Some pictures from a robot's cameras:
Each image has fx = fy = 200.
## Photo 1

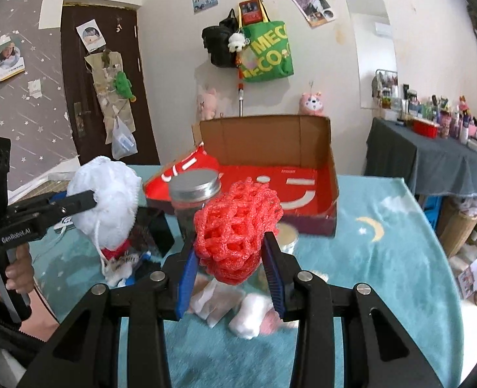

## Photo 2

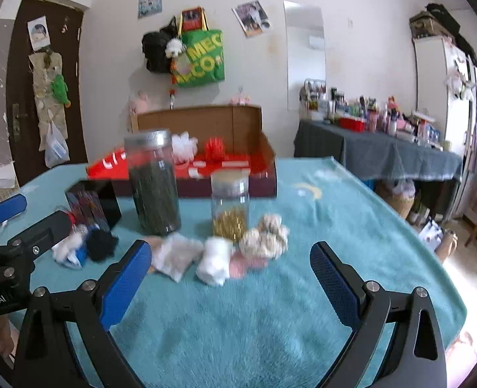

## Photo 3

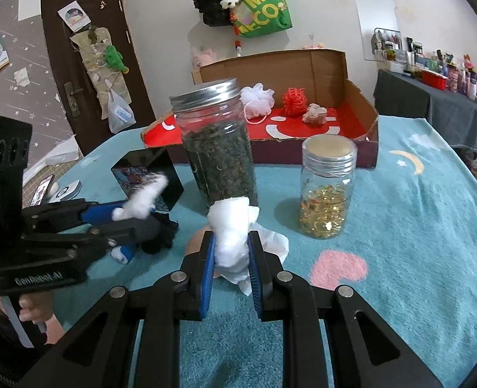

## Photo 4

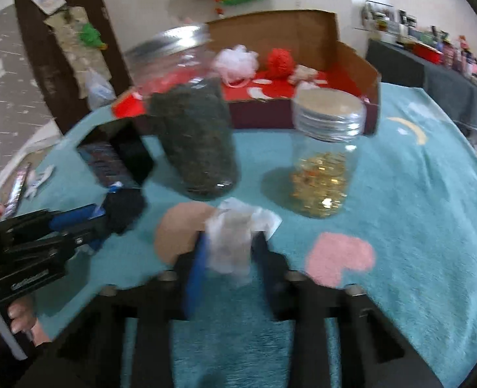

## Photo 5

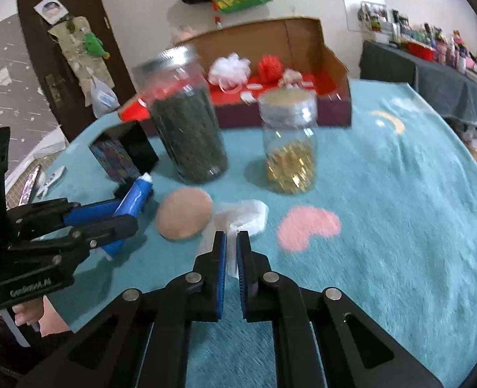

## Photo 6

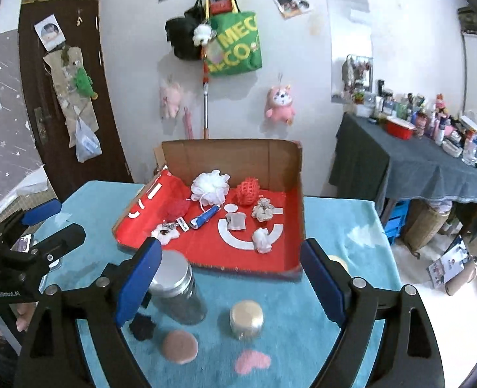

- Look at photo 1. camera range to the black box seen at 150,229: 9.9 inches
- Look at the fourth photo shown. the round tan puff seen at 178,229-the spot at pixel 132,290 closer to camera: the spot at pixel 132,290
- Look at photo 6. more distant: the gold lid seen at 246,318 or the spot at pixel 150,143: the spot at pixel 150,143
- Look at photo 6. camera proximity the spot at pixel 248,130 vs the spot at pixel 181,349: the spot at pixel 181,349
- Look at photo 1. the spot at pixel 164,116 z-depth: 63.7 inches
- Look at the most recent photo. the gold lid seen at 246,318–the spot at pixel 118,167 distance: 72.8 inches
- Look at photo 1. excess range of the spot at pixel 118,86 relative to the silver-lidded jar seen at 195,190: 39.3 inches
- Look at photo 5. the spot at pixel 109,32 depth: 39.3 inches
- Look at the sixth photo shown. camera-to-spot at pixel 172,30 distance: 31.2 inches
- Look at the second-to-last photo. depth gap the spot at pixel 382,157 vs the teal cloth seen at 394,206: 1.6 inches
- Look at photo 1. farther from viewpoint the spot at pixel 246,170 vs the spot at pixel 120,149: the spot at pixel 120,149
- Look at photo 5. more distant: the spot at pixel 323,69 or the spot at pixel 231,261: the spot at pixel 323,69
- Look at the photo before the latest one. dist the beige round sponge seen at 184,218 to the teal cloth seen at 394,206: 6.8 inches
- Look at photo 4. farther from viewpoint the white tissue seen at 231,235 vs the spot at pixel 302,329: the white tissue seen at 231,235
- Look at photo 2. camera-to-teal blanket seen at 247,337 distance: 4.9 inches
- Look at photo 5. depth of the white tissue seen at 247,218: 5.6 inches
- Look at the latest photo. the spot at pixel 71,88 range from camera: 35.5 inches
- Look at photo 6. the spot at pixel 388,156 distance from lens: 22.9 inches
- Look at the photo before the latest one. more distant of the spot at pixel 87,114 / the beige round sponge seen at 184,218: the spot at pixel 87,114
